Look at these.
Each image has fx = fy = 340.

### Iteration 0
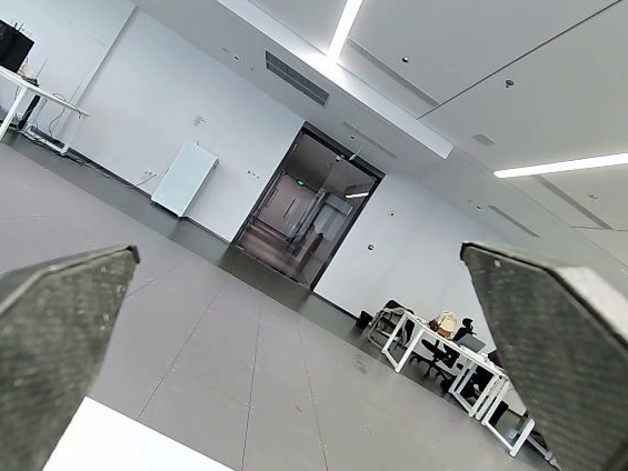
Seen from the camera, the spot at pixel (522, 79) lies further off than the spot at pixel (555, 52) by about 0.326 m.

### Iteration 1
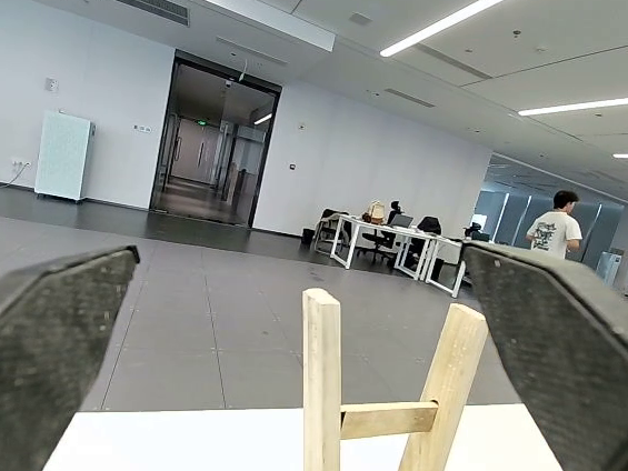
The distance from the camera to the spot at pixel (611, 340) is 0.050 m.

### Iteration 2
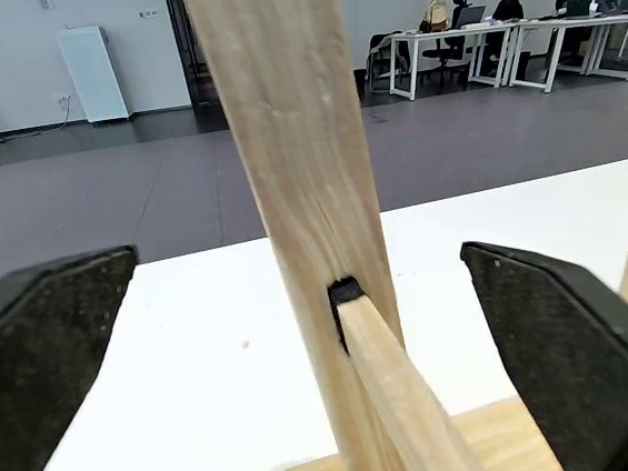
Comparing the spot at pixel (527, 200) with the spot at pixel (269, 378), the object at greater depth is the spot at pixel (527, 200).
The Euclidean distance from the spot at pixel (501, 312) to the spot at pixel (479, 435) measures 0.147 m.
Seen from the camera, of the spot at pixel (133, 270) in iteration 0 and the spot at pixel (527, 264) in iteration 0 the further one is the spot at pixel (133, 270) in iteration 0.
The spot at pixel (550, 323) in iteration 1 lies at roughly 0.062 m from the camera.
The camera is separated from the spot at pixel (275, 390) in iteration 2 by 0.243 m.
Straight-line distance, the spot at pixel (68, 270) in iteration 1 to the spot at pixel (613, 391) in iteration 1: 0.099 m.
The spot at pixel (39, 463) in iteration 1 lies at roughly 0.058 m from the camera.
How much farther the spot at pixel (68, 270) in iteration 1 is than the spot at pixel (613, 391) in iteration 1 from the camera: 0.020 m.
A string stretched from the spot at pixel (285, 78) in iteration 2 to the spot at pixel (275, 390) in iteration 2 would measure 0.221 m.
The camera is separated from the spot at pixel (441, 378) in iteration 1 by 0.263 m.
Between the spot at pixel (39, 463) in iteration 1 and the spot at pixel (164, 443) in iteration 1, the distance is 0.376 m.
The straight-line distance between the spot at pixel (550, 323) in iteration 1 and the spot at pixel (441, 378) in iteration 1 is 0.230 m.
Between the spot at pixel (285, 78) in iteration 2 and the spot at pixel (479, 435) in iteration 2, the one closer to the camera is the spot at pixel (285, 78) in iteration 2.
